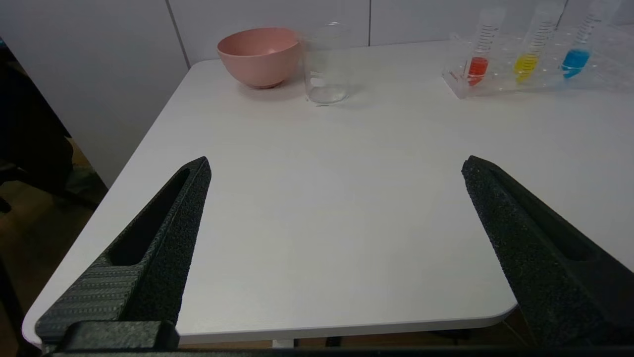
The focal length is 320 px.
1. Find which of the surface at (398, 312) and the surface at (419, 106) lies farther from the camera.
the surface at (419, 106)
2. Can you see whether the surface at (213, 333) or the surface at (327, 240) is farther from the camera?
the surface at (327, 240)
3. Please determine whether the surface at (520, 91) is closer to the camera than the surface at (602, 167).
no
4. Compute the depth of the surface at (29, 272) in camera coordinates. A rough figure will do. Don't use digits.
one hundred sixteen centimetres
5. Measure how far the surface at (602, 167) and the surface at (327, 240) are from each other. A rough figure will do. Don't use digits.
thirty-two centimetres
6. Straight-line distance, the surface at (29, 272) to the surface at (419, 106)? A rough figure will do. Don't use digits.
one hundred forty-five centimetres
